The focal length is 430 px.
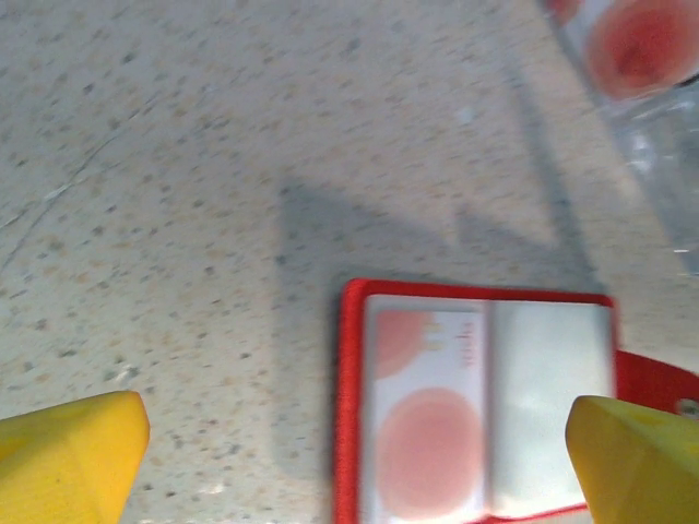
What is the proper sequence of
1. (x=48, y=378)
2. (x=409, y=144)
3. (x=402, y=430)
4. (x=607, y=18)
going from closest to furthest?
1. (x=48, y=378)
2. (x=402, y=430)
3. (x=409, y=144)
4. (x=607, y=18)

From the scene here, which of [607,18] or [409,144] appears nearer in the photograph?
[409,144]

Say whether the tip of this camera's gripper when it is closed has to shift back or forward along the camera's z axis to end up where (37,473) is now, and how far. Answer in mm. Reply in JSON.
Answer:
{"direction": "back", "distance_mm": 29}

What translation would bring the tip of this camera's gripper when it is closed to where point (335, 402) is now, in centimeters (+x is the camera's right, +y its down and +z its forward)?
(-0.7, 2.4, 8.2)

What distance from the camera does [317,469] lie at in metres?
0.17

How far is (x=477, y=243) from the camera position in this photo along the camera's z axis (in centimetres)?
20.5

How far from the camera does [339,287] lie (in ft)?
0.59

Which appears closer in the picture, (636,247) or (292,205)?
(292,205)

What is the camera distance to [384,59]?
0.652 ft

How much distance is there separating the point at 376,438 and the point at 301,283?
68 millimetres

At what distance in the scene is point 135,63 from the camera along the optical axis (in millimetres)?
163

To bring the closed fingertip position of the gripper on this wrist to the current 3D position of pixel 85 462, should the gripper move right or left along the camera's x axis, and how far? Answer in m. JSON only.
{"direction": "left", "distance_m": 0.048}

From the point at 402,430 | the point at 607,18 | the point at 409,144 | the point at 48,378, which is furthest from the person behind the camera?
the point at 607,18

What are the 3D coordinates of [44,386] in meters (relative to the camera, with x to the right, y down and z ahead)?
(-0.104, 0.043, 0.143)

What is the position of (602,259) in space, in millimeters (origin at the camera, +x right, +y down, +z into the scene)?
(138, -1, 231)

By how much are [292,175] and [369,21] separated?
0.282ft

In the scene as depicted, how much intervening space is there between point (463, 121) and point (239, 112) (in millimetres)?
108

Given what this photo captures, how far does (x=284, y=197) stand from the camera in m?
0.18

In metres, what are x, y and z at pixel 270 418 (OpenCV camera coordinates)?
(-0.031, 0.062, 0.166)

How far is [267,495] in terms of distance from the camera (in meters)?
0.16

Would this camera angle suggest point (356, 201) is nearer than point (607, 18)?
Yes

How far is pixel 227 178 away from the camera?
0.17 m

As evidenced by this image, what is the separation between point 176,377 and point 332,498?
3.12 inches

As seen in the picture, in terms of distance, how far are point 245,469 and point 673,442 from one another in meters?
0.14

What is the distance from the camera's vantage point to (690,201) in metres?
0.26

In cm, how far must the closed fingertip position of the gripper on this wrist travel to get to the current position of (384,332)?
8.1
